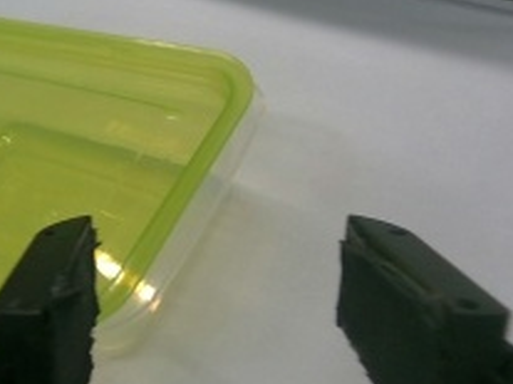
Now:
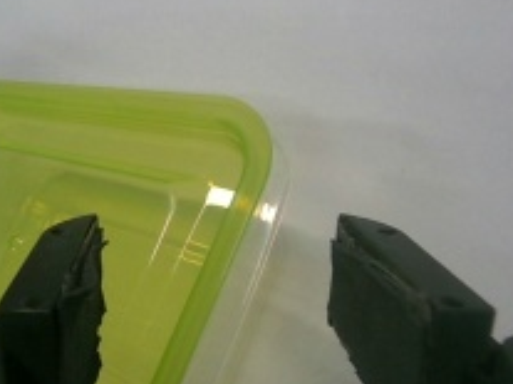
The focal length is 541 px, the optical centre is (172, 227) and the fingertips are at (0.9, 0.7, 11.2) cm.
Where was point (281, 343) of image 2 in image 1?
[219, 264]
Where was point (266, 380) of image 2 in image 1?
[204, 291]
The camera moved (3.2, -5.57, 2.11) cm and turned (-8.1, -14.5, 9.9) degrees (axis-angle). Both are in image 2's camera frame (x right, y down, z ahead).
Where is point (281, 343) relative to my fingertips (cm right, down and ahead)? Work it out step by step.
Match in image 1: (219, 264)
Lens distortion: small
Without the rotation = (219, 264) rotated by (8.1, 14.5, -9.9) degrees = (362, 166)
Disparity in y = 166 − 343 = -177 px
Pixels from centre = 166 − 227 = -61 px
Depth = (focal length × move down − pixels from centre × move ahead) ÷ disparity = (541 × (-5.57) − (-61) × 2.11) ÷ (-177) = (-3013.37 − (-128.71)) ÷ (-177) = -2884.66 ÷ (-177) = 16.3 cm
Right of the camera = (x − centre x) × depth ÷ focal length = (281 − 172) × 16.3 ÷ 541 = 3.3 cm
Down from the camera = (y − centre y) × depth ÷ focal length = (343 − 227) × 16.3 ÷ 541 = 3.5 cm
From the fingertips = (right, down, depth) − fingertips = (3.3, 3.5, 16.3) − (0.9, 0.7, 11.2) = (2.4, 2.8, 5.1) cm
Between the fingers? no
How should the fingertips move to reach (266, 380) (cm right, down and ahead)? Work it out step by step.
Match in image 1: (204, 291)
Lens distortion: small
Without the rotation = (204, 291) rotated by (8.1, 14.5, -9.9) degrees = (350, 196)
Disparity in y = 196 − 380 = -184 px
Pixels from centre = 196 − 227 = -31 px
Depth = (focal length × move down − pixels from centre × move ahead) ÷ disparity = (541 × (-5.57) − (-31) × 2.11) ÷ (-184) = (-3013.37 − (-65.41)) ÷ (-184) = -2947.96 ÷ (-184) = 16.0 cm
Right of the camera = (x − centre x) × depth ÷ focal length = (266 − 172) × 16.0 ÷ 541 = 2.8 cm
Down from the camera = (y − centre y) × depth ÷ focal length = (380 − 227) × 16.0 ÷ 541 = 4.5 cm
From the fingertips = (right, down, depth) − fingertips = (2.8, 4.5, 16.0) − (0.9, 0.7, 11.2) = (1.9, 3.8, 4.8) cm
Between the fingers? no
